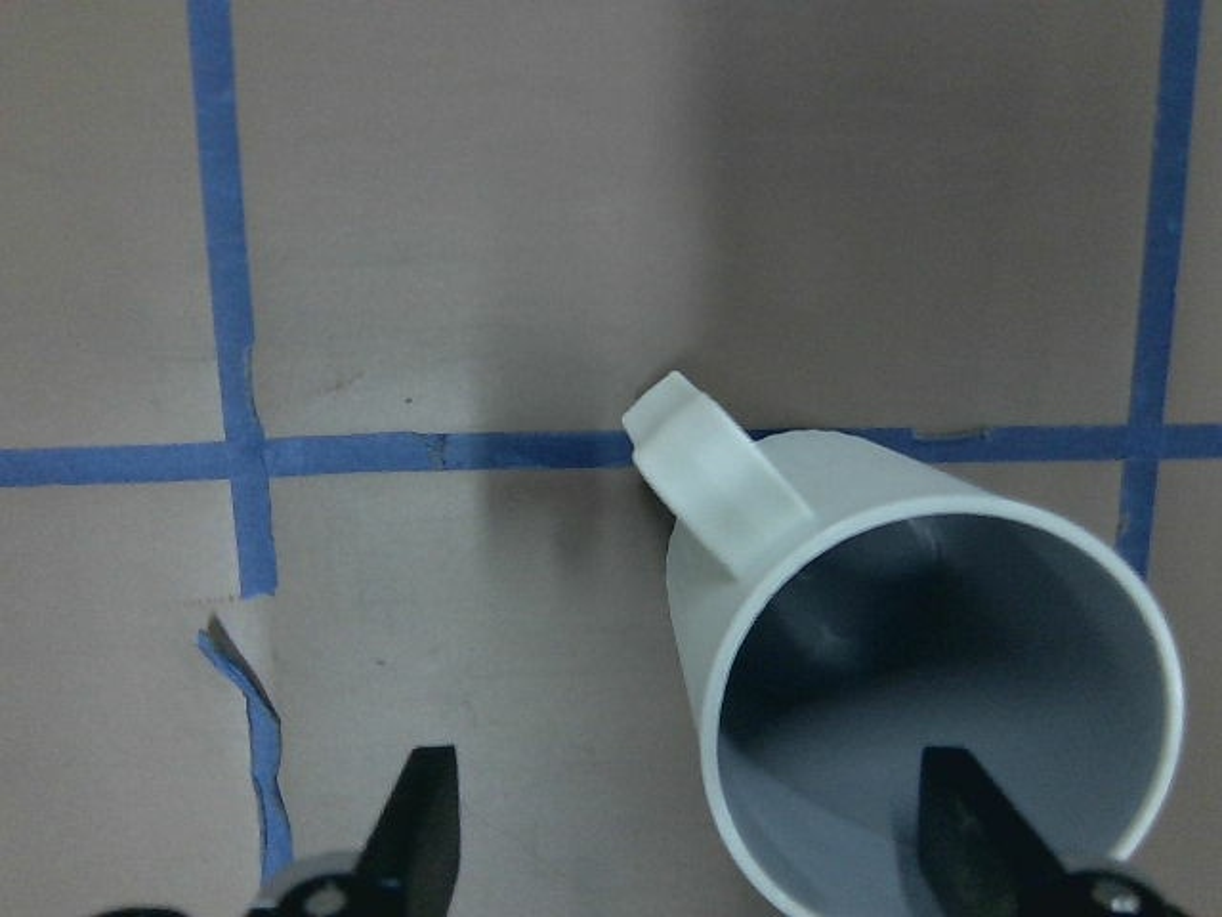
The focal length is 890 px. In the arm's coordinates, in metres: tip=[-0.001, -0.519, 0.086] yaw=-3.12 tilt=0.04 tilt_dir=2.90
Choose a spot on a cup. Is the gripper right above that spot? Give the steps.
Cup: at (875, 610)
Spot straight below the gripper: (650, 633)
Offset right in the picture ~ 0.062 m
Offset up in the picture ~ 0.005 m
Picture right, in the arm's axes = (cos(yaw), sin(yaw)) = (cos(-3.12), sin(-3.12)) = (-1.000, -0.022)
Picture up, in the arm's axes = (-sin(yaw), cos(yaw)) = (0.022, -1.000)
Move = offset right * picture right + offset up * picture up = 0.062 * (-1.000, -0.022) + 0.005 * (0.022, -1.000) = (-0.062, -0.006) m
New position = tip + move = (-0.001, -0.519) + (-0.062, -0.006) = (-0.063, -0.525) m
Distance to move = sqrt((-0.062)**2 + (-0.006)**2) = 0.062 m
Lined up (within 0.02 m)? 0.062 >= 0.02, so no
